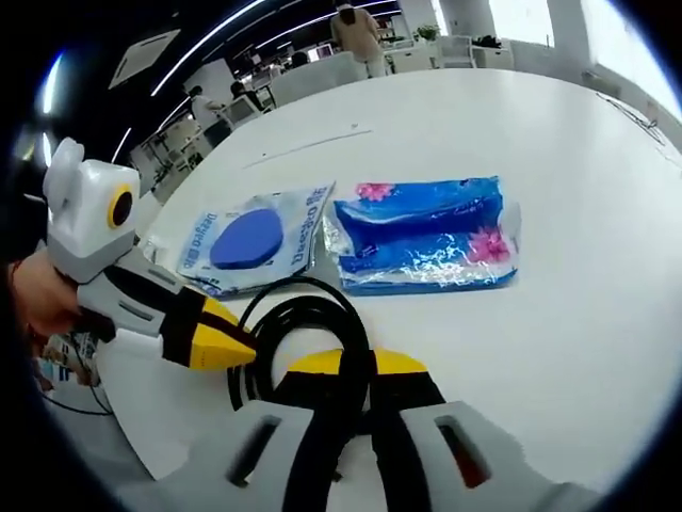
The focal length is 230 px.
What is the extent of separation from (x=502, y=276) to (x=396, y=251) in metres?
0.078

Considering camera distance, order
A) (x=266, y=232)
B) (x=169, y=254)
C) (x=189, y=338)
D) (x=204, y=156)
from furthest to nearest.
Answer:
1. (x=204, y=156)
2. (x=169, y=254)
3. (x=266, y=232)
4. (x=189, y=338)

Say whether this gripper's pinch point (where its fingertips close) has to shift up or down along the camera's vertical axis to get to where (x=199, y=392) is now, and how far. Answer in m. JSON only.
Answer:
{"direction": "down", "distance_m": 0.075}

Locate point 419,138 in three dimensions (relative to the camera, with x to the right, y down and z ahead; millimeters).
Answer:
(91, -152, 274)

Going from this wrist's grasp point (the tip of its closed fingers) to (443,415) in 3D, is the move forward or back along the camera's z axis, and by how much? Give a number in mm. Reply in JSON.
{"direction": "back", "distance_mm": 77}

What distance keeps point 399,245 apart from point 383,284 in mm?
31

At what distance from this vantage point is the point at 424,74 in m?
0.587

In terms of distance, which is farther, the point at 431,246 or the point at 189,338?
the point at 431,246

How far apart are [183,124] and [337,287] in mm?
5737

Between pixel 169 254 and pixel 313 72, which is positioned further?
pixel 313 72

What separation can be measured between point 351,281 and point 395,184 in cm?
10.9

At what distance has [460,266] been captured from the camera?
138 millimetres

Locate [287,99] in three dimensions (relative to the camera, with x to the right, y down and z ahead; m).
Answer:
(-0.326, -0.735, 0.901)

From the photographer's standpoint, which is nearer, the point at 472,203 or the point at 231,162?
the point at 472,203

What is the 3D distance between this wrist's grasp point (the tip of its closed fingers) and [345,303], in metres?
0.029

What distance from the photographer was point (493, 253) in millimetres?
133

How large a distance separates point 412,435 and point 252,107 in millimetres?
2979

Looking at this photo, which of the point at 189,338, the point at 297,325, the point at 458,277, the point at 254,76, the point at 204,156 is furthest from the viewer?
the point at 204,156

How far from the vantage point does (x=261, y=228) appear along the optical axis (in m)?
0.221

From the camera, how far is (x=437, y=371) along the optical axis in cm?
10.9

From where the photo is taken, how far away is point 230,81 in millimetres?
3363

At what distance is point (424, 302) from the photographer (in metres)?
0.140

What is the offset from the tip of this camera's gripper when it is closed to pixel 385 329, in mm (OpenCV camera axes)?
(9, -4, 9)

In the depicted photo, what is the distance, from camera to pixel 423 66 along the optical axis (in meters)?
2.027

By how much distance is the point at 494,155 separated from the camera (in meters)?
0.209

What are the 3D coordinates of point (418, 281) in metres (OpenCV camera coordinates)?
(0.043, 0.022, 0.144)

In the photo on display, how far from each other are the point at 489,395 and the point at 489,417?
0.014 meters
